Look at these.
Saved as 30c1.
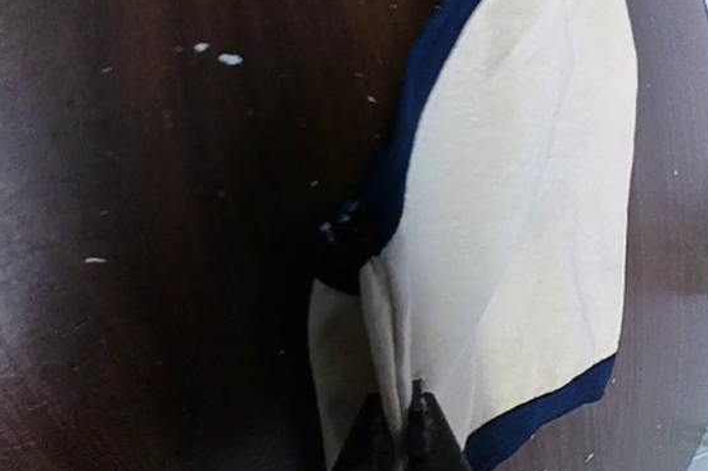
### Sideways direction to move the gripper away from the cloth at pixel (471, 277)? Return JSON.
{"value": "left"}

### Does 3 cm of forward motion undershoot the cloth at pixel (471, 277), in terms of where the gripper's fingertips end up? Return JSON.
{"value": true}

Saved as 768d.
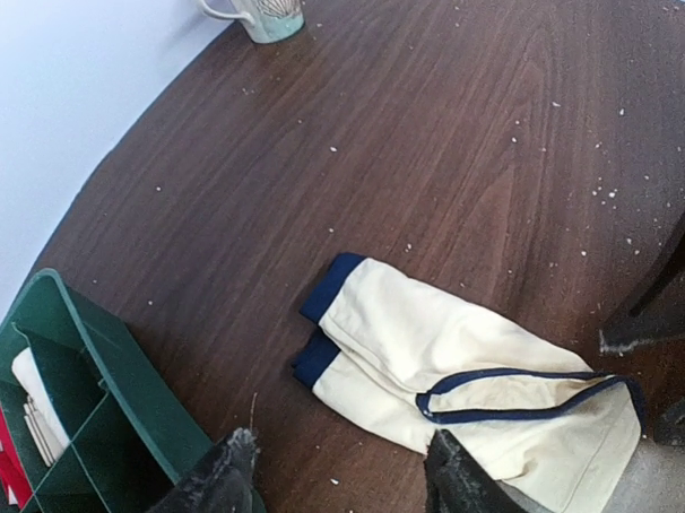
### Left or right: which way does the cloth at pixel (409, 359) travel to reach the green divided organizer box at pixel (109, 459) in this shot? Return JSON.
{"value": "left"}

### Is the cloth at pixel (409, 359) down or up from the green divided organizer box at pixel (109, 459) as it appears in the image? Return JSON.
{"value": "up"}

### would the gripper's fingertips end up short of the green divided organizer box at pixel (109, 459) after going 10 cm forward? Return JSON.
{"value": false}

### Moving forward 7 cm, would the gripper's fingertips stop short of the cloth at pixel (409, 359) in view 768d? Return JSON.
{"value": true}

